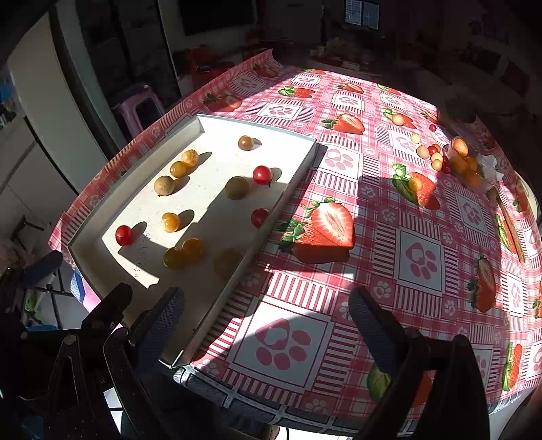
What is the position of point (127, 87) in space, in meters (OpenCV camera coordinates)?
(-0.972, -1.015, 0.959)

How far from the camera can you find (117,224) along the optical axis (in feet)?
0.736

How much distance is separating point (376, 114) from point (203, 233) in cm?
42.5

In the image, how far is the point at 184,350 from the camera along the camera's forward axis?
12.9 centimetres

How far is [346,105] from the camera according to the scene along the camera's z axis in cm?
36.6

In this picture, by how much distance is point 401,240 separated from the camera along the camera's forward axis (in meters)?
0.198

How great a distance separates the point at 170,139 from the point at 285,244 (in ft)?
0.773

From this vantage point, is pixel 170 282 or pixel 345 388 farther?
pixel 170 282

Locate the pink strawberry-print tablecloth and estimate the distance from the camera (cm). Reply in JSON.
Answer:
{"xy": [420, 257], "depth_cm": 18.5}

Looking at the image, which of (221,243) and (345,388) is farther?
(221,243)

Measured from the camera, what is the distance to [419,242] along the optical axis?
0.640ft

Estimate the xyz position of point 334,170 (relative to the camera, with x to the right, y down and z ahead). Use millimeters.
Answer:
(90, -80, 256)

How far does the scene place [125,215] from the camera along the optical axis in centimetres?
23.1

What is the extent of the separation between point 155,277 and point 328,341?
0.174 meters

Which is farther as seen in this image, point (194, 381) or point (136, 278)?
point (136, 278)

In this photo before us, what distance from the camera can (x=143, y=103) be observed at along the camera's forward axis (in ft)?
3.316

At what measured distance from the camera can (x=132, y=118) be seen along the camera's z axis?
3.244 feet

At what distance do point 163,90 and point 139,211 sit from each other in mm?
1907
